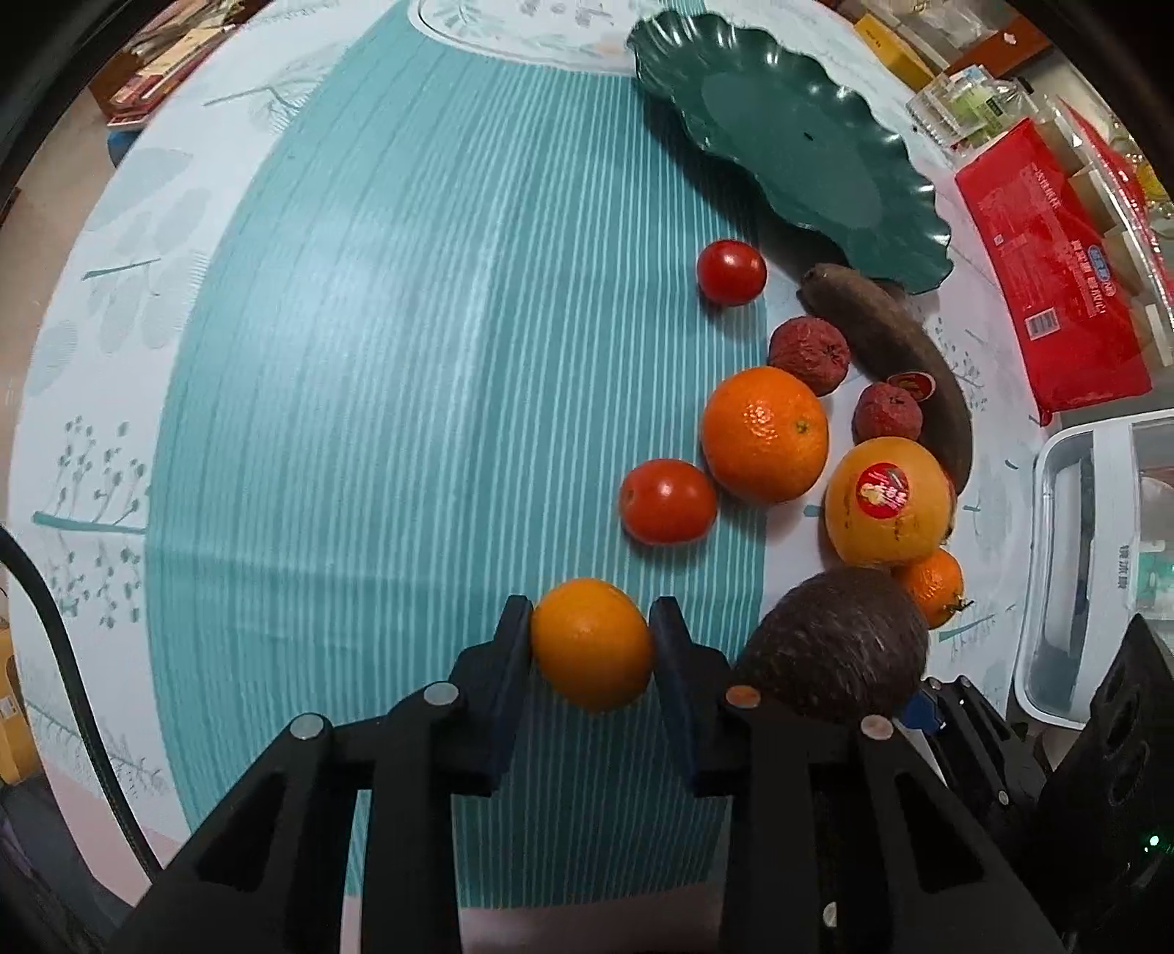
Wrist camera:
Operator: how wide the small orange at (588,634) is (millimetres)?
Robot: 30 mm
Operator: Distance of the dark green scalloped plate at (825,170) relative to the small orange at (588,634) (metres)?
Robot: 0.285 m
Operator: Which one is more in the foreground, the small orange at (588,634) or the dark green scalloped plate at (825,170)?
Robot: the small orange
